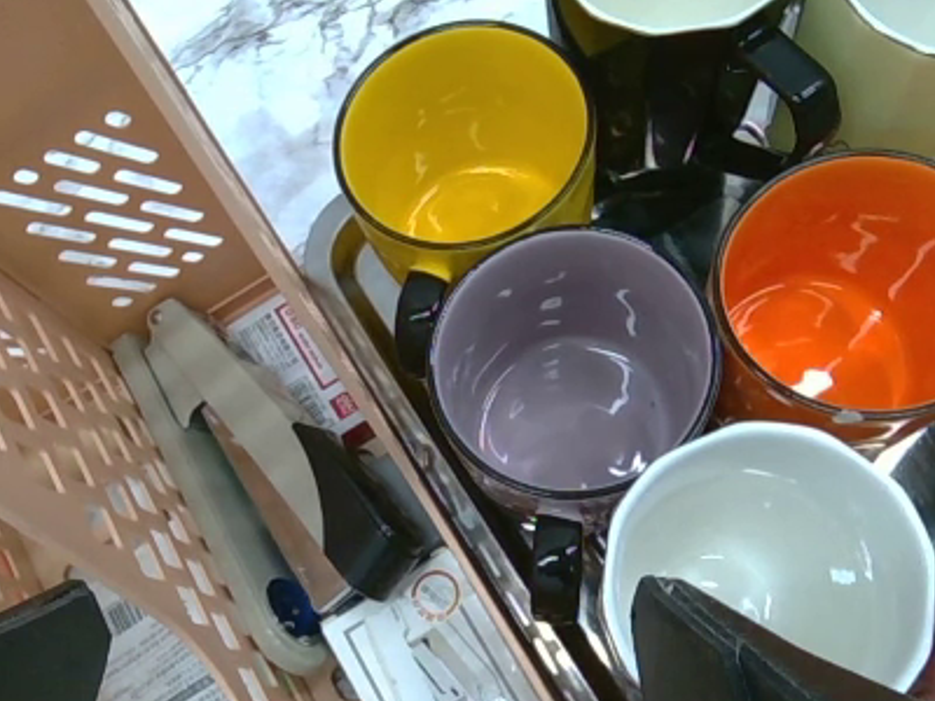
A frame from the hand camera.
Question: what's the side-to-side gap from the fingers to the purple cup at (576, 344)
Measure in metres. Positive means left.
Answer: -0.072

Question: How far forward, along the gripper's axis, is the purple cup at (576, 344) from the tips of the jaws? Measure in metres.
Answer: 0.185

